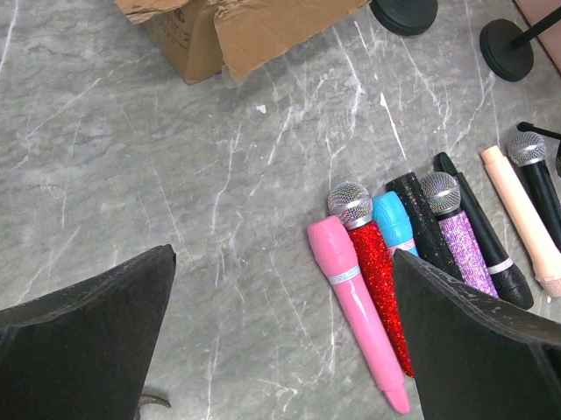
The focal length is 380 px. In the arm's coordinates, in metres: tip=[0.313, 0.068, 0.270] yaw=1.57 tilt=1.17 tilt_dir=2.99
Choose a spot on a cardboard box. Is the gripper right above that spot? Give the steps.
Cardboard box: pixel (240, 37)
Where the gripper would land: (204, 289)
Offset right in the image ≈ 0.000 m
Offset up in the image ≈ 0.208 m
Image right, in the arm's axes = (cos(yaw), sin(yaw)) = (cos(1.57), sin(1.57)) = (0.001, 1.000)
Image up, in the arm's axes = (-sin(yaw), cos(yaw)) = (-1.000, 0.001)
Move = offset right × image right + offset up × image up = 0.000 × (0.001, 1.000) + 0.208 × (-1.000, 0.001) = (-0.208, 0.000) m
New position = tip + move = (0.313, 0.068) + (-0.208, 0.000) = (0.105, 0.068) m
Distance to move = √((-0.208)² + 0.000²) = 0.208 m
Lined up (within 0.02 m)? 0.208 ≥ 0.02, so no
